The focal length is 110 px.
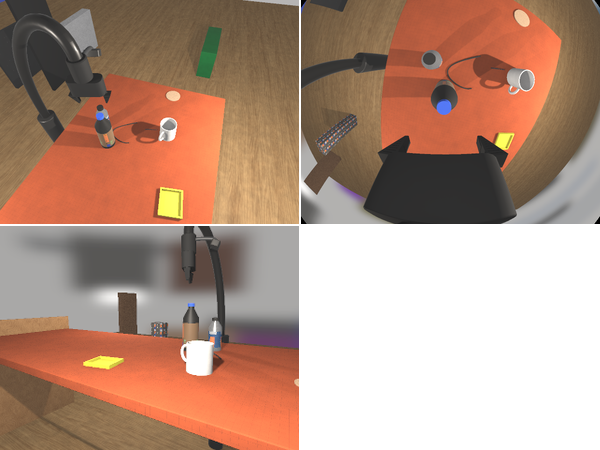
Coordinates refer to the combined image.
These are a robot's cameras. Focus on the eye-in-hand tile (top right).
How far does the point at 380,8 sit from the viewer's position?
69.8cm

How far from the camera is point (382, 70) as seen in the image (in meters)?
0.994

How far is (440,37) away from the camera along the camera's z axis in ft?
1.119

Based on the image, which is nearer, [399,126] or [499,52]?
[499,52]

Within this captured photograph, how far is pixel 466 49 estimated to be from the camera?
362 mm

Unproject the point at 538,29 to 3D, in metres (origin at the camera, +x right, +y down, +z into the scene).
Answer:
(0.408, -0.384, 0.310)

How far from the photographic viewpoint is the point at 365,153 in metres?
1.444

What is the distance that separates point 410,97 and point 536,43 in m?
0.603

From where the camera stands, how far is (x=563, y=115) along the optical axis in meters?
1.333

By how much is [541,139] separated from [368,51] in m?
2.784

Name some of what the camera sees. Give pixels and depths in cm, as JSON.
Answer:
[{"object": "tray", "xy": [504, 140], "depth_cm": 52.5}, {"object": "bottle", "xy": [443, 95], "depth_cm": 25.2}, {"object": "coaster", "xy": [521, 18], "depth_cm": 29.5}, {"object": "mug", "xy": [524, 79], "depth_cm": 38.4}]

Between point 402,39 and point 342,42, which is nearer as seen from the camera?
point 402,39

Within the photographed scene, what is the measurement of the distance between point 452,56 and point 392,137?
0.451 meters

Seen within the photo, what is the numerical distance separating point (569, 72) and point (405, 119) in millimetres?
2301

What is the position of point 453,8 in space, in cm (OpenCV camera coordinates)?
(1.3, -38.2, 29.3)

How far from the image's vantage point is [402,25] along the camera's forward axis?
1.017 feet

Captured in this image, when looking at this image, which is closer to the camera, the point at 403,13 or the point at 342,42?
the point at 403,13

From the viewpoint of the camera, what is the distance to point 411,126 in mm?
473
